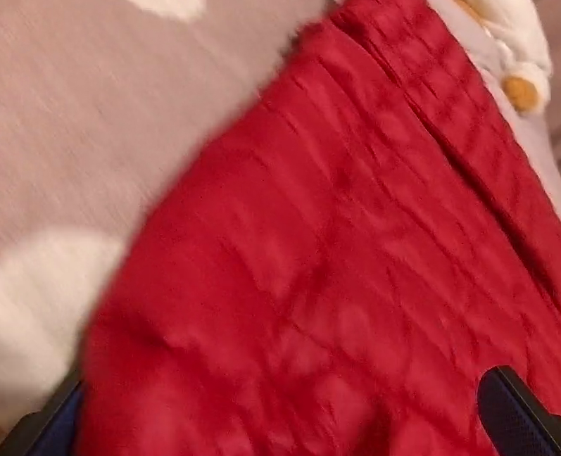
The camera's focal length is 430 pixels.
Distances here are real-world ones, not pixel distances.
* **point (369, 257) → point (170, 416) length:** 11 centimetres
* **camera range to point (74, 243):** 11 centimetres
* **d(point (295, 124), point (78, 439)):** 14 centimetres
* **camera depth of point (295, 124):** 17 centimetres
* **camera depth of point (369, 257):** 17 centimetres
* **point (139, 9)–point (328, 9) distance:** 25 centimetres
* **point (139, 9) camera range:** 16 centimetres
